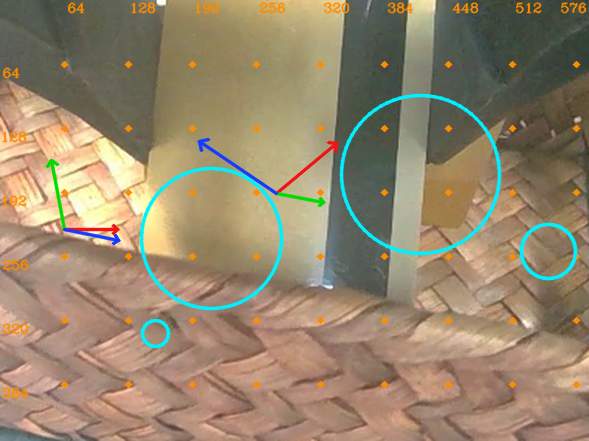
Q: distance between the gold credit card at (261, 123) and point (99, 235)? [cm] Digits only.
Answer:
6.4
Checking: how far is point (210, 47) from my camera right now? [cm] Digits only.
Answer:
12.9
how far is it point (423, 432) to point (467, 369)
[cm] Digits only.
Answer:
2.2
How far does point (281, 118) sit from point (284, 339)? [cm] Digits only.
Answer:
5.7
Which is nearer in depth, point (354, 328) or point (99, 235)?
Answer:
point (354, 328)
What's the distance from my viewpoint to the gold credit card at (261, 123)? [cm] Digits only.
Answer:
12.9
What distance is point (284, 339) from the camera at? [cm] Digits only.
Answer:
8.4
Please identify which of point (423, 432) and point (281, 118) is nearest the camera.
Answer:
point (423, 432)
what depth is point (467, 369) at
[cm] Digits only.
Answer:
8.2
